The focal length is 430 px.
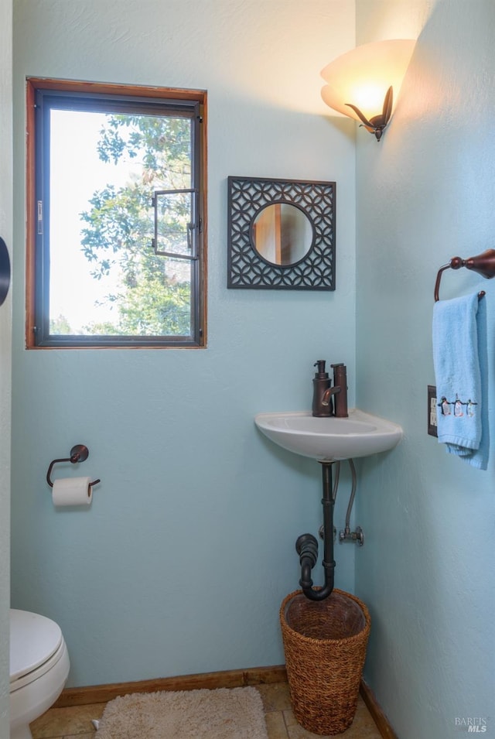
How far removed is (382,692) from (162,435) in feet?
3.92

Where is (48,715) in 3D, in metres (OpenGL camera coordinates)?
(-0.72, -1.26, -1.58)

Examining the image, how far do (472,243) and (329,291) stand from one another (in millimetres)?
748

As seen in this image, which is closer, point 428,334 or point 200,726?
point 428,334

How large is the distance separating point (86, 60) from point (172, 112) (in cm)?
34

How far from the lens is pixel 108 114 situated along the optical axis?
171 cm

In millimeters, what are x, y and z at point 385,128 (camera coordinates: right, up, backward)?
(476, 832, -1498)

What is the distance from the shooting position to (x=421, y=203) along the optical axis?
129cm

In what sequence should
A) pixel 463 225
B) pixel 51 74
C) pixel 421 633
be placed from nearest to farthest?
pixel 463 225 → pixel 421 633 → pixel 51 74

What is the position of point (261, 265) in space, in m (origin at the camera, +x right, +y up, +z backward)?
(0.06, 0.41, -1.71)

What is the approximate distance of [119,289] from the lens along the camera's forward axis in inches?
68.3

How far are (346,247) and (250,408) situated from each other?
76 centimetres

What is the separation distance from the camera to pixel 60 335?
169 centimetres

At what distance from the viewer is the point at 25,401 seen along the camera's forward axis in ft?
5.26

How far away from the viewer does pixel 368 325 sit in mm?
1669

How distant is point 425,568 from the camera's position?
1265mm

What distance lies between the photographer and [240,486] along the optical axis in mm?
1724

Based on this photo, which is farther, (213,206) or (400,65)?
(213,206)

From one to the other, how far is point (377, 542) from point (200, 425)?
785mm

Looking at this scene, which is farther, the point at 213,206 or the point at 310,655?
the point at 213,206

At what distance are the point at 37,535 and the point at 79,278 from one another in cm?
99

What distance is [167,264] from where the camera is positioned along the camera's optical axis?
176 cm

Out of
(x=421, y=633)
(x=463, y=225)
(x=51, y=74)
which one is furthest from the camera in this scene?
(x=51, y=74)
